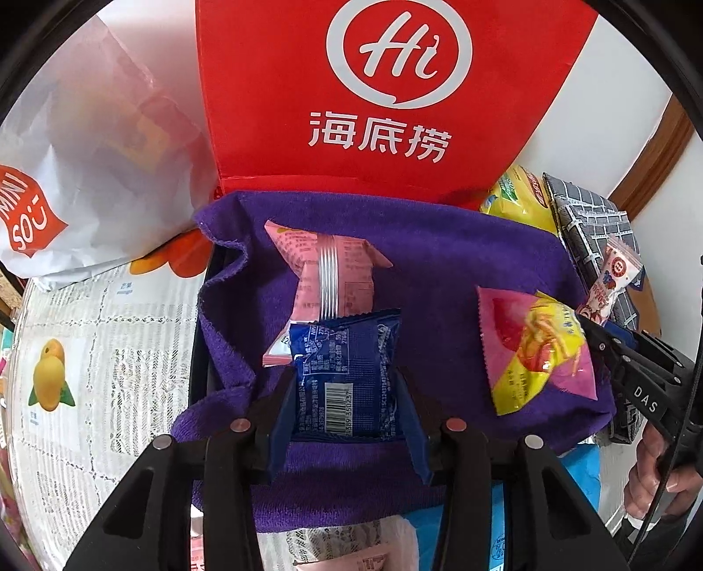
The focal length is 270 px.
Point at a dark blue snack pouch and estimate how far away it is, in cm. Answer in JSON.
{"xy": [342, 357], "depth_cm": 10.9}
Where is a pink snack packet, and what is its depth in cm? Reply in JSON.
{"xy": [357, 256], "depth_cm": 12.9}
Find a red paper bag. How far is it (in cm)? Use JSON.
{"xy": [418, 99], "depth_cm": 12.6}
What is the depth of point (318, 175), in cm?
17.9
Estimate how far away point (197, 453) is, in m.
0.064
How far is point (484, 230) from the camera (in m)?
0.218
